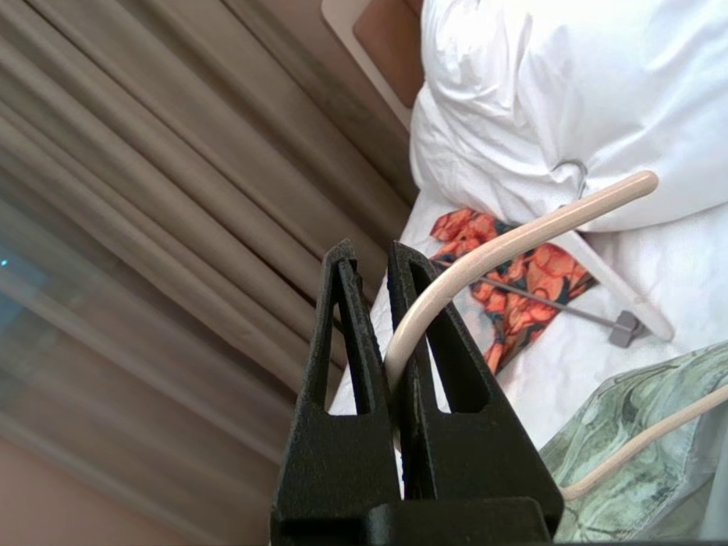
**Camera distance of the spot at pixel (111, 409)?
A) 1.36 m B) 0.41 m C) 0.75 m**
A)

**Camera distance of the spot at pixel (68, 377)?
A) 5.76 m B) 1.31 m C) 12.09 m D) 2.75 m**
B)

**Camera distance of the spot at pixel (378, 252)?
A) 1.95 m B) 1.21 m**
A)

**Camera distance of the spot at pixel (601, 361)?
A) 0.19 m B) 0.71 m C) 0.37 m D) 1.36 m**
B)

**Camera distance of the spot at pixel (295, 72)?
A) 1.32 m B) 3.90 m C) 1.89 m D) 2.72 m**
C)

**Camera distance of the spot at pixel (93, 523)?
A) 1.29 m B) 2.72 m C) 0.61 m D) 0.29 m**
A)

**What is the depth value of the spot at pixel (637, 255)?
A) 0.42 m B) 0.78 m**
B)

